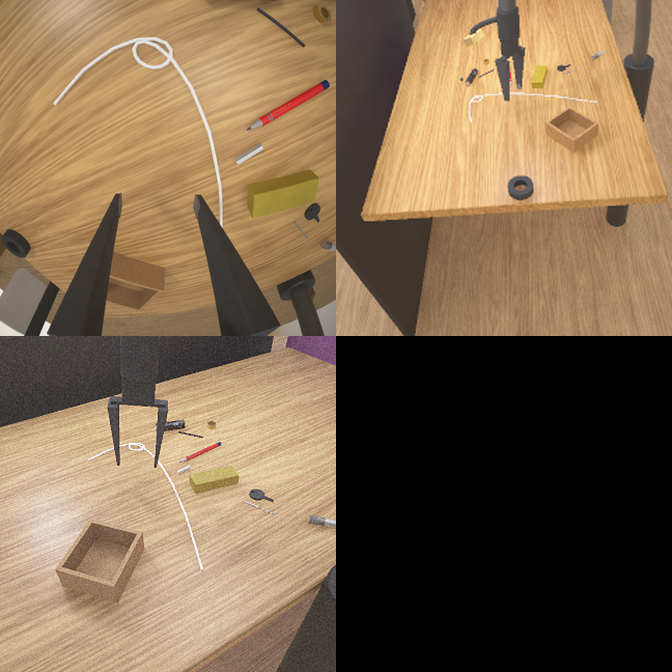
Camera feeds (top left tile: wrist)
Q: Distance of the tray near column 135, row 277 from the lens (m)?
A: I'd say 0.251 m.
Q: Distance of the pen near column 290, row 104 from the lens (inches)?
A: It's about 6.5 in away.
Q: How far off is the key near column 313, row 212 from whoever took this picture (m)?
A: 0.231 m from the camera.
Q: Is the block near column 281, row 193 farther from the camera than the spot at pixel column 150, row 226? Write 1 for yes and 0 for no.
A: 0
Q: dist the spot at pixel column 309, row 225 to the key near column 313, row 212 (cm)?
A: 3.1 cm
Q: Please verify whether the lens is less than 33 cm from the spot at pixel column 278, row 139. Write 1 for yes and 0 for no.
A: 1
